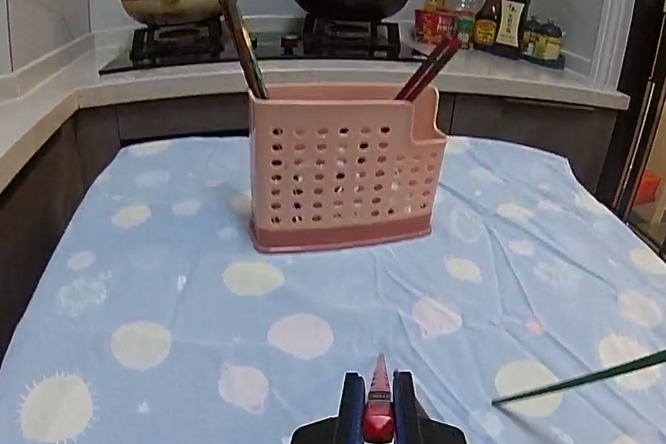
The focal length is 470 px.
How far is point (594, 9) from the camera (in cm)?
111.4
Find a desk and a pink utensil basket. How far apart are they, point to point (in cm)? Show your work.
Desk: at (194, 318), depth: about 34.6 cm
Pink utensil basket: at (346, 174), depth: about 41.3 cm
Gap in the image plane: about 16.9 cm
Depth gap = 41.3 - 34.6 = 6.7 cm
Distance = sqrt(gap in the image plane^2 + depth gap^2) = sqrt(16.9^2 + 6.7^2) = 18.2 cm
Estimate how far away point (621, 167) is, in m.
1.211
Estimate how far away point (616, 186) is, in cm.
124.6
